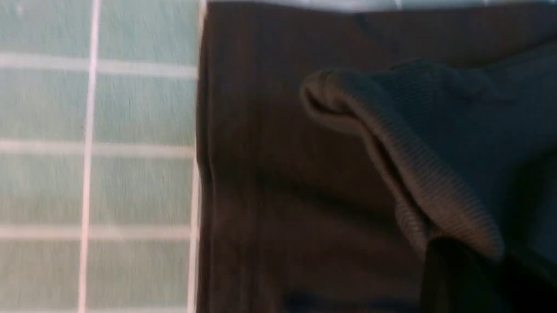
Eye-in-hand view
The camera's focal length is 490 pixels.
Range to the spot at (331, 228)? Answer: The spot at (331, 228) appears at a camera distance of 23.2 centimeters.
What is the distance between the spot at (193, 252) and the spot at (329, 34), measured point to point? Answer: Between the spot at (193, 252) and the spot at (329, 34), the distance is 12.2 centimeters.
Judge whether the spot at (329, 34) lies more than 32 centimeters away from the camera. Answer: no
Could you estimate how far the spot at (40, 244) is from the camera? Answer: The scene depth at the spot at (40, 244) is 21.1 centimeters.
